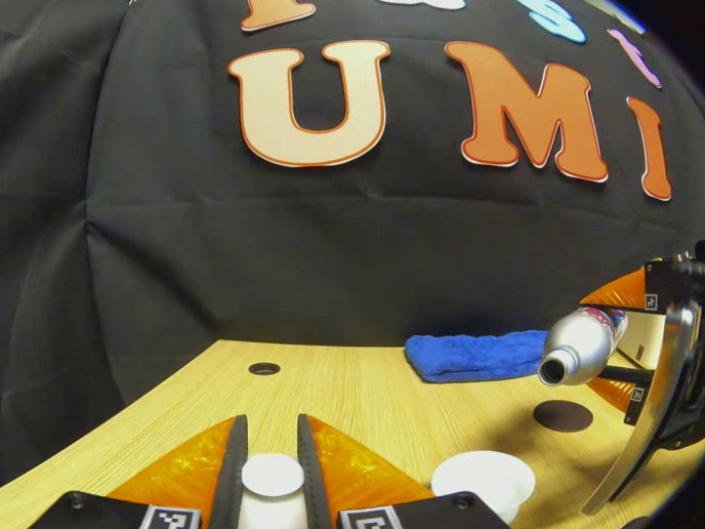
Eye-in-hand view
<question>does the white teacup lid at pixel (272, 475) sit closer to the lens than the folded blue towel at pixel (481, 356) does</question>
<answer>yes</answer>
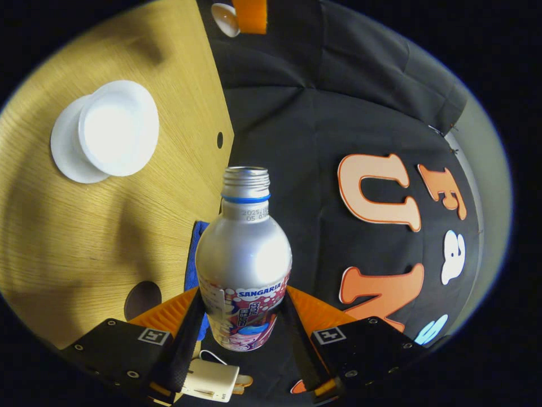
<question>does the point at (224, 251) sit closer to the lens than the point at (271, 343) does</question>
<answer>yes</answer>
